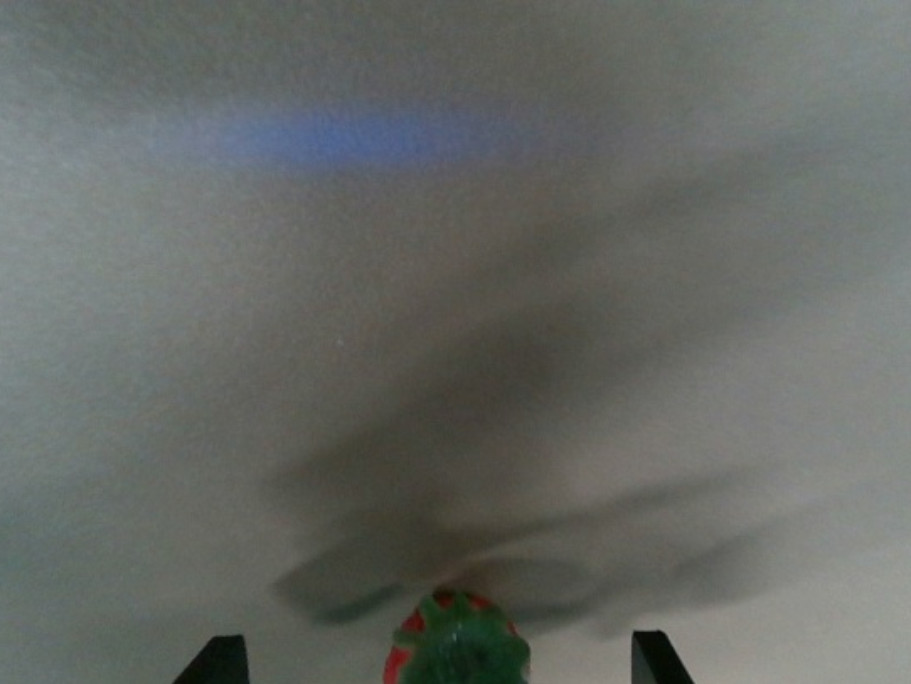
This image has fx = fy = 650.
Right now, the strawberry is 0.8 inches from the gripper tips.
